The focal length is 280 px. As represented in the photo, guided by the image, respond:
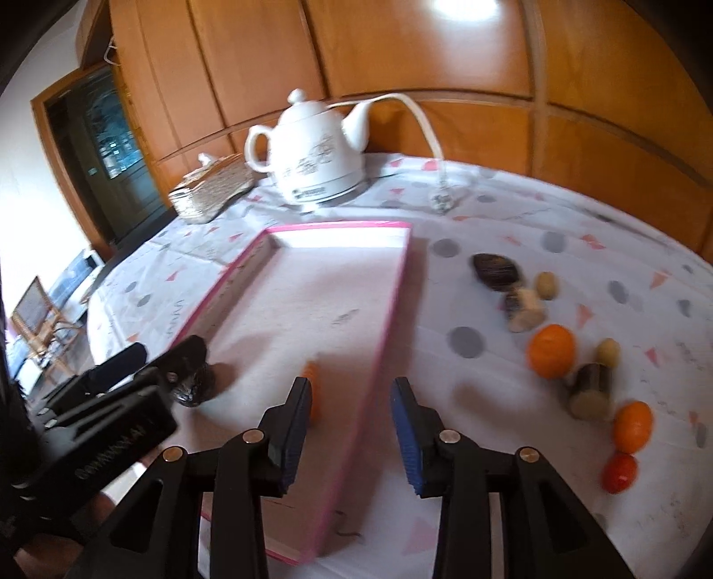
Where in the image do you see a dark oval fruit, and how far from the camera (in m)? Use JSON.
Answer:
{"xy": [496, 269], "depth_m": 0.211}

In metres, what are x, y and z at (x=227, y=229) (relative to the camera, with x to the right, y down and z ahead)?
(-0.223, -0.148, 0.446)

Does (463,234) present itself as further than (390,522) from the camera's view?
Yes

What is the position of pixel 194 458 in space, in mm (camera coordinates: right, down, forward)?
(-48, 46, 66)

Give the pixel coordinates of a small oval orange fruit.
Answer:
[633, 426]

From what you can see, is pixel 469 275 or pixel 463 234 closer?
pixel 469 275

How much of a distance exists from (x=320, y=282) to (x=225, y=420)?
15.9cm

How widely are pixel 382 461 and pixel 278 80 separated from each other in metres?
0.676

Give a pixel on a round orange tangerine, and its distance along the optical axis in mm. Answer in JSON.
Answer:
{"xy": [551, 352], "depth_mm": 149}

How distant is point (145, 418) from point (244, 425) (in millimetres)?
117

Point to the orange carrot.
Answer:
(312, 392)

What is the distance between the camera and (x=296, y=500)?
0.453 feet

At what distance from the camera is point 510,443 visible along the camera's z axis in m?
0.139

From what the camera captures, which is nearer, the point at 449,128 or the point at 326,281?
the point at 326,281

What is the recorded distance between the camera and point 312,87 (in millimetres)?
412

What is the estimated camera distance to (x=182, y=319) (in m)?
0.291

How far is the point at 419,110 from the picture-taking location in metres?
0.288

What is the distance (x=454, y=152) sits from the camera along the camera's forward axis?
0.383 meters

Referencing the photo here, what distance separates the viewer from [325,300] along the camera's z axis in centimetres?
25.4

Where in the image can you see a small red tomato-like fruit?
(620, 472)

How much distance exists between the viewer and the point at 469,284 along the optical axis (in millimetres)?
235

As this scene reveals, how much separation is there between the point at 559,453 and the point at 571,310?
137 mm
